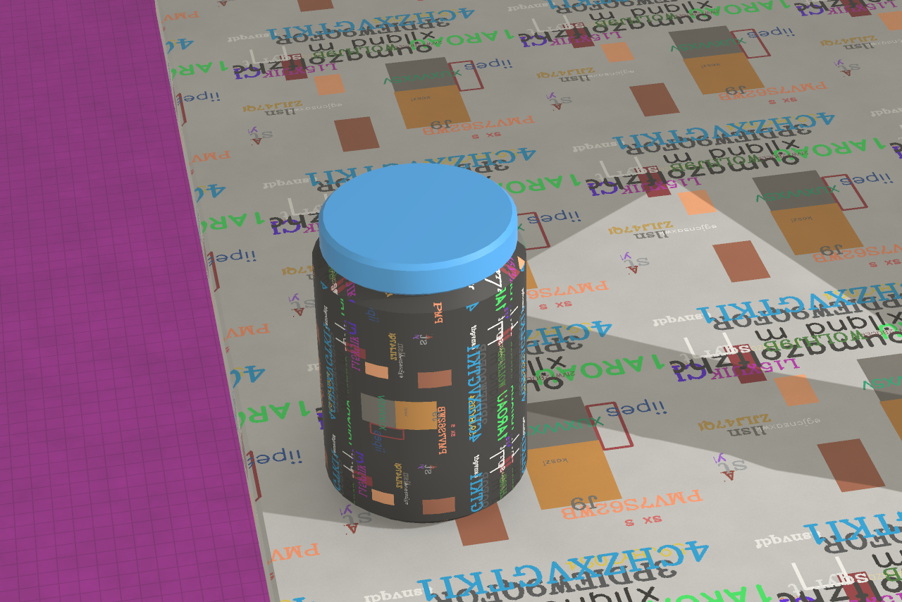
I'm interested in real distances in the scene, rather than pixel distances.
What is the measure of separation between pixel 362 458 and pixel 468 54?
421mm

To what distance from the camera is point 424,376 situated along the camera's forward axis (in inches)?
37.97

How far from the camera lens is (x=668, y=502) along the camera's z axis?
1.02 metres

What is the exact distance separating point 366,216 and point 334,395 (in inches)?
3.11

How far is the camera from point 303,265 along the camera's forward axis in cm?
118.4

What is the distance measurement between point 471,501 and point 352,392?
73 millimetres

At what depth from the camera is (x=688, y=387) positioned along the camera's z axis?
109.2 centimetres

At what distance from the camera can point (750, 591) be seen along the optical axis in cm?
97.4

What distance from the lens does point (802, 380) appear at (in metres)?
1.09

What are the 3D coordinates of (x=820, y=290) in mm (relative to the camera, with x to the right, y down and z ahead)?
(180, -5, 1155)

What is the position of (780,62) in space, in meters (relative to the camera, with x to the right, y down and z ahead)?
(0.187, -0.136, 1.346)

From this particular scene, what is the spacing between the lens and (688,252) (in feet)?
3.89

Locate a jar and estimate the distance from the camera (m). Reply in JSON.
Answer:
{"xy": [422, 341], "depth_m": 0.954}

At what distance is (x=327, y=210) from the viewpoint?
3.197ft

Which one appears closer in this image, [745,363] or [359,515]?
[359,515]

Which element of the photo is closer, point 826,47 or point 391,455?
point 391,455

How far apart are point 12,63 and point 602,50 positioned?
2.05 meters

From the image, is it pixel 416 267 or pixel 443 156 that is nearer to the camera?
pixel 416 267
